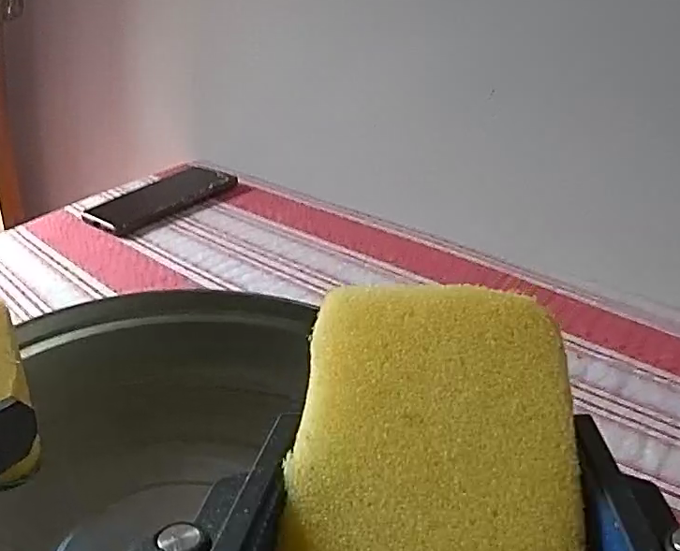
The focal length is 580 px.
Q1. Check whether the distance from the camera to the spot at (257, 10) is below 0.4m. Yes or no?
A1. No.

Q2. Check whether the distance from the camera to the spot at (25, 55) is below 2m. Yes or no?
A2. Yes.

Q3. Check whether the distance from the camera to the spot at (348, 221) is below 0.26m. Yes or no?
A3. No.

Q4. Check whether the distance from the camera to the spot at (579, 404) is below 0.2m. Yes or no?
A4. No.

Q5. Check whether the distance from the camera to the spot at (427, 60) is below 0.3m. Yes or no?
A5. No.

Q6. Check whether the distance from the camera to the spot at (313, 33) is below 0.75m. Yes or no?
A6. Yes.

